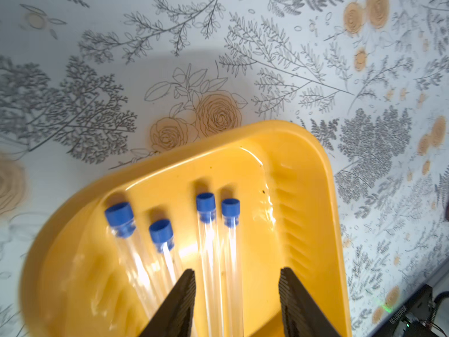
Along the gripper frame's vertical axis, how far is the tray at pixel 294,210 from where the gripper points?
21 mm down

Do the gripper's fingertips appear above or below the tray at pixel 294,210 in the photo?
below

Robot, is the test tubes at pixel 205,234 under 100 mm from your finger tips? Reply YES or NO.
YES

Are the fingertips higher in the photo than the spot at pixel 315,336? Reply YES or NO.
YES

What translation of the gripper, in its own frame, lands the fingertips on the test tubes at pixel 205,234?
25 mm left, 36 mm down and 62 mm forward

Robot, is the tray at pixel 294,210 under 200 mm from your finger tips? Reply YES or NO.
YES

